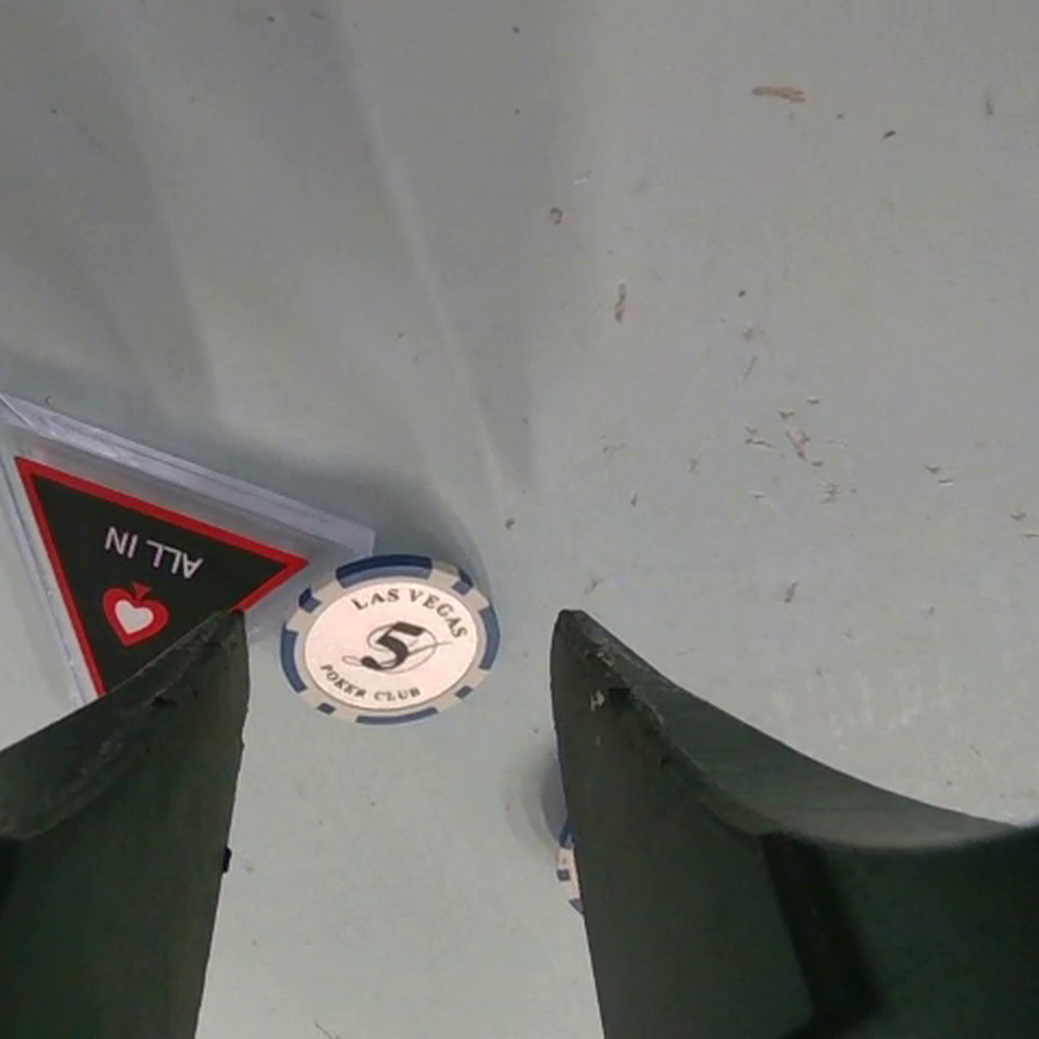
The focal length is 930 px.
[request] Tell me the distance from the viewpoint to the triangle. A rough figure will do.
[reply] around 17 cm
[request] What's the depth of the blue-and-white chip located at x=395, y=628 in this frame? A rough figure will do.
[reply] around 17 cm
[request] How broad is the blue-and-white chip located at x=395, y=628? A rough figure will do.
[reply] around 4 cm
